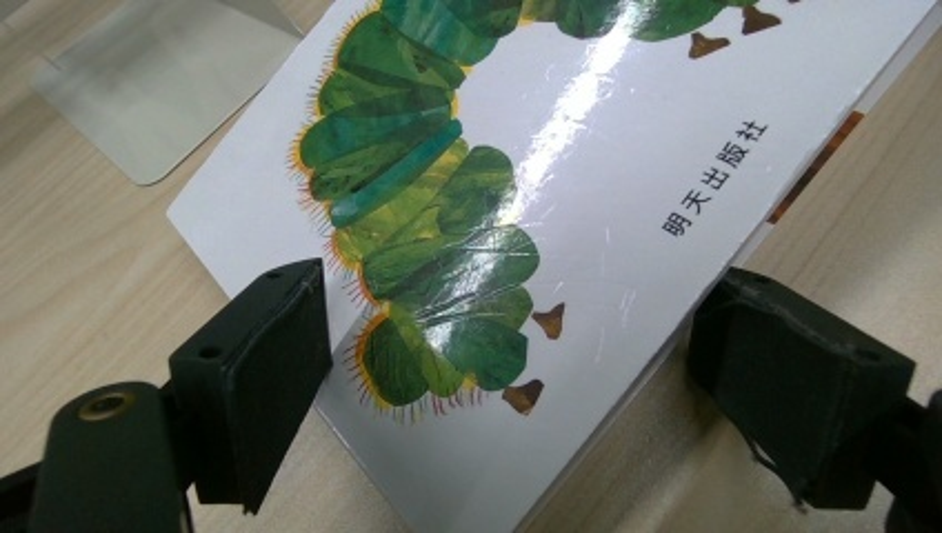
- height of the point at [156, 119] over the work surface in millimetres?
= 0
